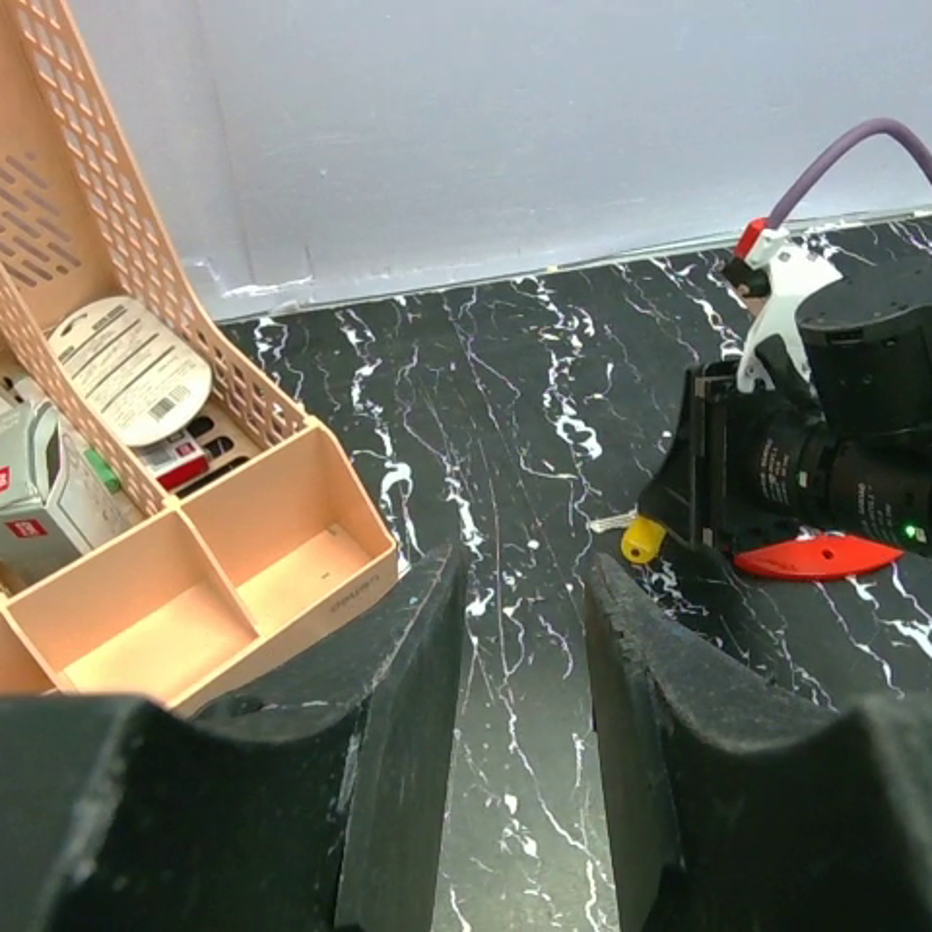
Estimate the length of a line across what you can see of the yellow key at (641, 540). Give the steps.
True span ≈ 2.9 cm
Edge pixels: (631, 562), (652, 521)
Span in pixels = √((652 - 631)² + (562 - 521)²) = 46 px
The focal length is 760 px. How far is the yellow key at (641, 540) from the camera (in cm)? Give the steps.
Depth = focal length × true span / span in pixels = 760 × 2.9 / 46 = 47.9 cm
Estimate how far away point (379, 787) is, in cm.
7.2
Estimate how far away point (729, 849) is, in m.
0.053
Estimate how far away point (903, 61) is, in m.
0.654
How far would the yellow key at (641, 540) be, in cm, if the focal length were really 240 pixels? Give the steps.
Depth = focal length × true span / span in pixels = 240 × 2.9 / 46 = 15.1 cm
